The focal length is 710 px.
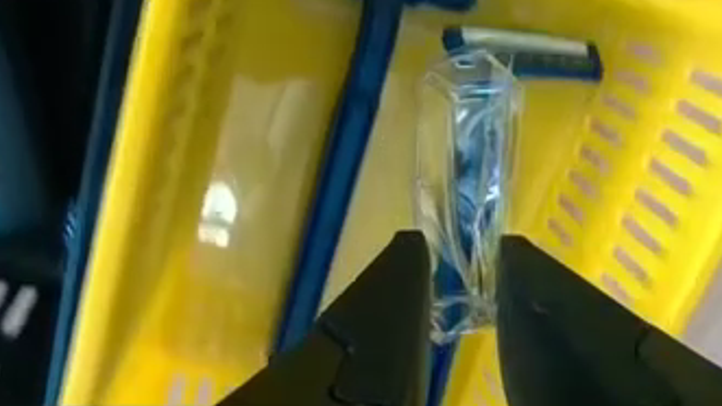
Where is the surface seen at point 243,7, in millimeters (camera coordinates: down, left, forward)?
(-44, 26, 159)

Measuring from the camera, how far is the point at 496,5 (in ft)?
0.530

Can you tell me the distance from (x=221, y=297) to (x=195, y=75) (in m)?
0.076

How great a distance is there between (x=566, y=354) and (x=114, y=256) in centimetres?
8.1

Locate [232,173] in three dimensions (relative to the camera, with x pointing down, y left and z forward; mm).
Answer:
(-8, 32, 179)

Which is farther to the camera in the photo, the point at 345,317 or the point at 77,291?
the point at 77,291

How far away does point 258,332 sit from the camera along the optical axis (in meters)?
0.201

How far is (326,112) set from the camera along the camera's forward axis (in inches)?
6.87

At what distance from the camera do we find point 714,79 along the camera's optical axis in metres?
0.138

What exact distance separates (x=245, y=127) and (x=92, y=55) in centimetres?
3.8

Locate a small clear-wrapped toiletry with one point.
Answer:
(467, 173)

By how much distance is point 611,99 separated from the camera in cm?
16.8

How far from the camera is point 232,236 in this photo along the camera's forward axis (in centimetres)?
18.7

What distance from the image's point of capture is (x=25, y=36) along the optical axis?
0.459ft

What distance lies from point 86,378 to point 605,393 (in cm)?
10.1

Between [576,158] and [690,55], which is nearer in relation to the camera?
[690,55]

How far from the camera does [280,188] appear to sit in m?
0.183

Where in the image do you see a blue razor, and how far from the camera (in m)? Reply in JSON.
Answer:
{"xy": [367, 64], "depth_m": 0.162}

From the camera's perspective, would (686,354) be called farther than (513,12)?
No
